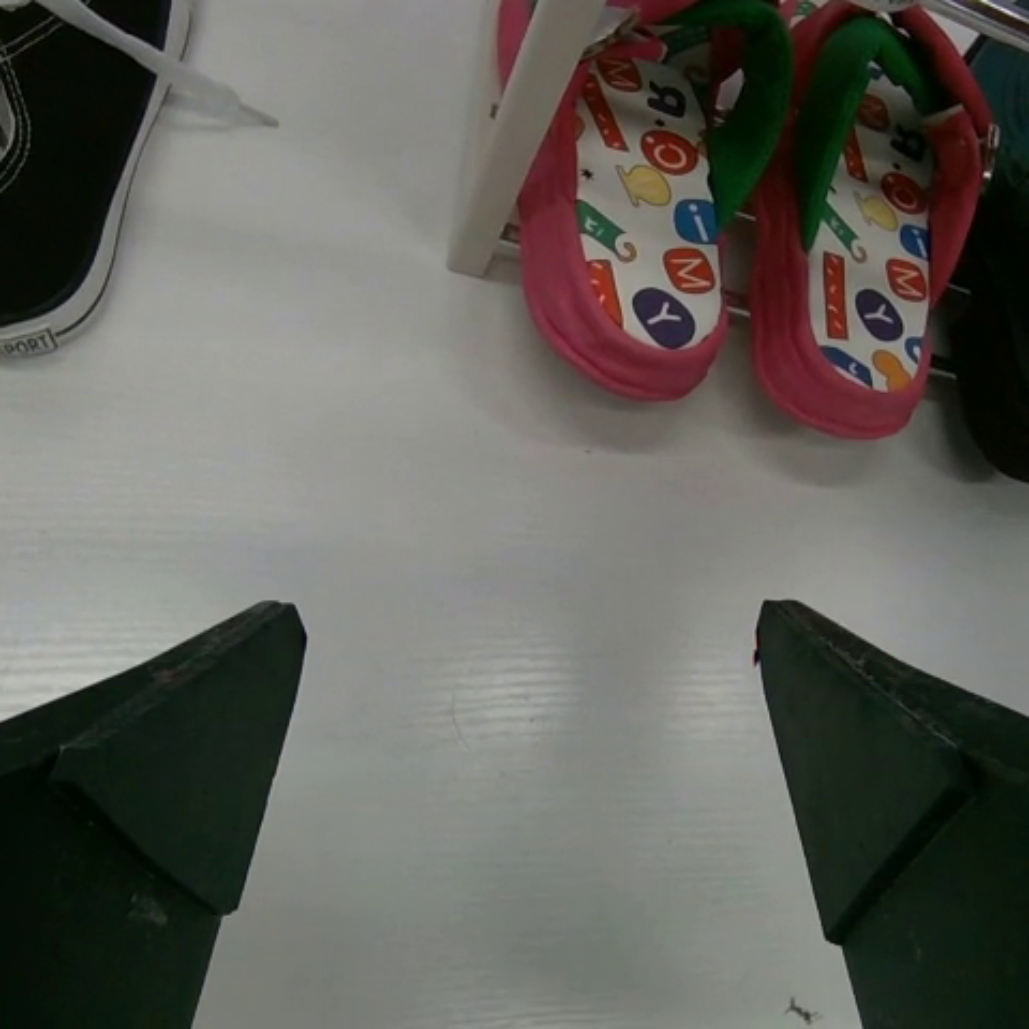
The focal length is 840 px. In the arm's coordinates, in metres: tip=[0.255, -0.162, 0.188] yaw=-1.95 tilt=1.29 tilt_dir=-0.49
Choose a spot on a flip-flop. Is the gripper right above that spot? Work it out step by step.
Flip-flop: pixel (633, 181)
Where the gripper would land: (376, 740)
Error right in the picture ≈ 0.076 m
Error up in the picture ≈ 0.215 m
Picture right, in the arm's axes = (cos(yaw), sin(yaw)) = (cos(-1.95), sin(-1.95)) = (-0.370, -0.929)
Picture up, in the arm's axes = (-sin(yaw), cos(yaw)) = (0.929, -0.370)
Move = error right × picture right + error up × picture up = 0.076 × (-0.370, -0.929) + 0.215 × (0.929, -0.370) = (0.172, -0.150) m
Target = tip + move = (0.255, -0.162) + (0.172, -0.150) = (0.427, -0.312) m
Distance to move = √(0.172² + (-0.150)²) = 0.228 m
Lined up (within 0.02 m)? 0.228 ≥ 0.02, so no
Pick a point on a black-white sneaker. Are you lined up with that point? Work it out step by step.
Black-white sneaker: pixel (33, 97)
Where the gripper would land: (376, 740)
Error right in the picture ≈ -0.138 m
Error up in the picture ≈ 0.195 m
Picture right, in the arm's axes = (cos(yaw), sin(yaw)) = (cos(-1.95), sin(-1.95)) = (-0.370, -0.929)
Picture up, in the arm's axes = (-sin(yaw), cos(yaw)) = (0.929, -0.370)
Move = error right × picture right + error up × picture up = -0.138 × (-0.370, -0.929) + 0.195 × (0.929, -0.370) = (0.232, 0.056) m
Target = tip + move = (0.255, -0.162) + (0.232, 0.056) = (0.487, -0.106) m
Distance to move = √(0.232² + 0.056²) = 0.239 m
Lined up (within 0.02 m)? 0.239 ≥ 0.02, so no
